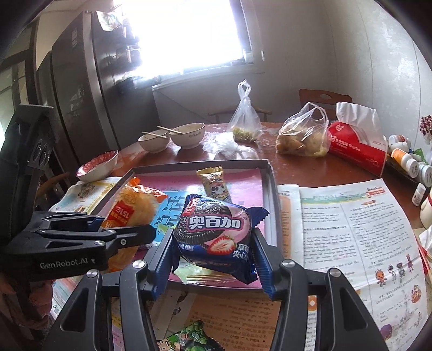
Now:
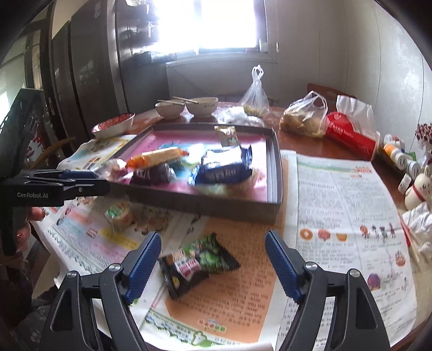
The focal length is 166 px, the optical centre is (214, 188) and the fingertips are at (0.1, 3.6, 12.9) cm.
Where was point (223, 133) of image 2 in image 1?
[207, 179]
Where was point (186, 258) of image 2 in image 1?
[172, 350]
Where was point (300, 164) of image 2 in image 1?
[304, 201]
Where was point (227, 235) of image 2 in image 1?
[217, 317]
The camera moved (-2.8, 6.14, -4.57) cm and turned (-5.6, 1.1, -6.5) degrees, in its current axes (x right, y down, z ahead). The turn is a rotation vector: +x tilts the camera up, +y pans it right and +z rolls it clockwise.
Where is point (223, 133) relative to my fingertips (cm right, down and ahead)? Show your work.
In image 1: (207, 179)
Lens distortion: too large to triangulate
Depth: about 27.8 cm
Right of the camera: about 1.6 cm
Down from the camera: about -9.7 cm
Offset = (right, down, depth) - fingertips = (1.6, -9.7, 27.8) - (0.1, 3.6, 12.9) = (1.5, -13.3, 14.9) cm
Would the fingertips close on that exact spot? no
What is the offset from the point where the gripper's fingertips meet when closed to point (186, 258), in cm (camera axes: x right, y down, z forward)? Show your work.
In image 1: (172, 350)
Lens distortion: too large to triangulate
Depth: about 14.7 cm
Right of the camera: about -2.6 cm
Down from the camera: about 6.6 cm
Offset = (right, down, depth) - fingertips = (-2.6, 6.6, 14.7) - (0.1, 3.6, 12.9) = (-2.7, 3.0, 1.8) cm
Would the fingertips close on that exact spot? no
